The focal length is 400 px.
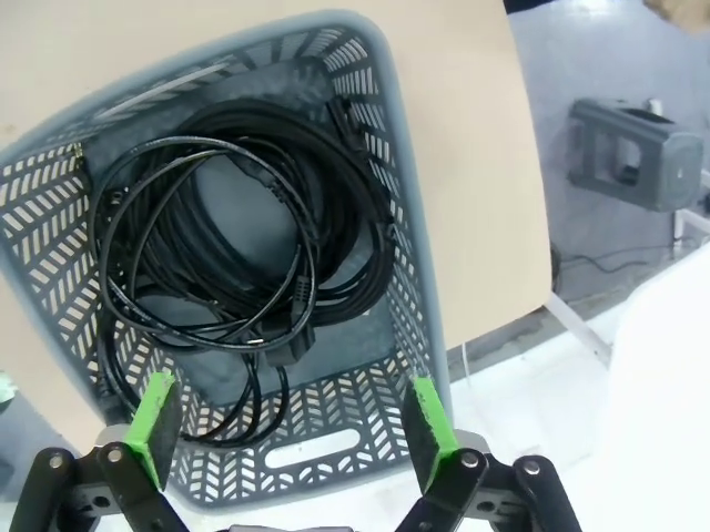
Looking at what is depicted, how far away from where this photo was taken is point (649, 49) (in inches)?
43.24

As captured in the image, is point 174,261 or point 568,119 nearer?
point 174,261

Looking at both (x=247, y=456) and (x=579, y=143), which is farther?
(x=579, y=143)

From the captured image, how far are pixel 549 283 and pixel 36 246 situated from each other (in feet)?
1.464

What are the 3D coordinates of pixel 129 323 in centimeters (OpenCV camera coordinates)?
(-15.4, 3.3, 24.5)

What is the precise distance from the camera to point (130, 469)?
80 mm

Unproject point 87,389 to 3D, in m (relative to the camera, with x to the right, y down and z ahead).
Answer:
(-0.166, 0.071, 0.205)

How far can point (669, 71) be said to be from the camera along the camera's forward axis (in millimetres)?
1153

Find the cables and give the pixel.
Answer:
[239, 233]

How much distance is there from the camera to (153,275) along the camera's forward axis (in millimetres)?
276

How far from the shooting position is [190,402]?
0.345m

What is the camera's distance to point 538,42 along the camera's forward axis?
106.1cm

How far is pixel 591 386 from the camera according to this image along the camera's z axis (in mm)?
1394

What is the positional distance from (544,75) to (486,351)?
1.096 meters

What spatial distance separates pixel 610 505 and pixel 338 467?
841mm

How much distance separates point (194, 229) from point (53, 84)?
16.9 centimetres

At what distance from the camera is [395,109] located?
0.549ft

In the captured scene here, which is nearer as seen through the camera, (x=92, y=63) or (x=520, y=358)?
(x=92, y=63)
